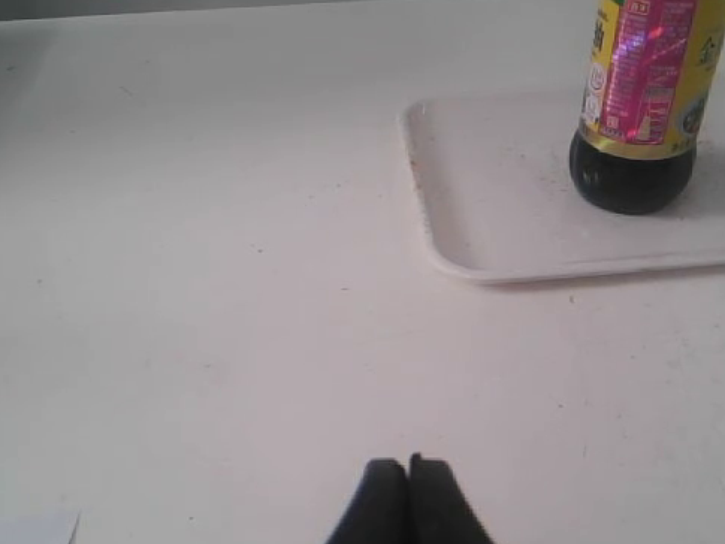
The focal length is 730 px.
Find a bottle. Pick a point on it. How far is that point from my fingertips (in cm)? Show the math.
Where the fingertips would meet: at (408, 512), depth: about 12.0 cm
Bottle: at (658, 42), depth: about 33.5 cm
Forward = object depth - fingertip depth = 33.5 - 12.0 = 21.5 cm
Right of the fingertips: about 11.6 cm
Down from the fingertips: about -15.6 cm
Distance = sqrt(forward^2 + right^2 + down^2) = sqrt(21.5^2 + 11.6^2 + (-15.6)^2) = 29.0 cm
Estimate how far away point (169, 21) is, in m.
0.630
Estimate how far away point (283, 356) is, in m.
0.329
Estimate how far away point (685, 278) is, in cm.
36.5
